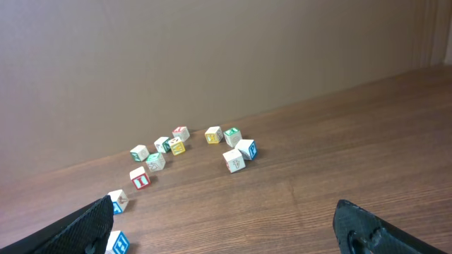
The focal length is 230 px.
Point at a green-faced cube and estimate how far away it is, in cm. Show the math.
Position in the image: (233, 135)
Opposite edges: (226, 142), (239, 129)
Size in the image = sqrt((239 - 226)^2 + (142 - 129)^2) = 18 px
Real size: about 4.1 cm
Depth = focal length * real size / size in the image = 230 * 4.1 / 18 = 52.4 cm
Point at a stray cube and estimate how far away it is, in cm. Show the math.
Position in the image: (118, 197)
Opposite edges: (116, 190), (122, 211)
Size in the image = sqrt((122 - 116)^2 + (211 - 190)^2) = 22 px
Real size: about 4.0 cm
Depth = focal length * real size / size in the image = 230 * 4.0 / 22 = 41.8 cm
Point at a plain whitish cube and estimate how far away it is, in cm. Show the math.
Position in the image: (233, 156)
Opposite edges: (230, 150), (238, 170)
Size in the image = sqrt((238 - 230)^2 + (170 - 150)^2) = 22 px
Real size: about 3.9 cm
Depth = focal length * real size / size in the image = 230 * 3.9 / 22 = 40.8 cm
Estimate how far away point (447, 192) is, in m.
0.273
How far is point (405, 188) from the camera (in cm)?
29.3
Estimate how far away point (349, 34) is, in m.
0.554
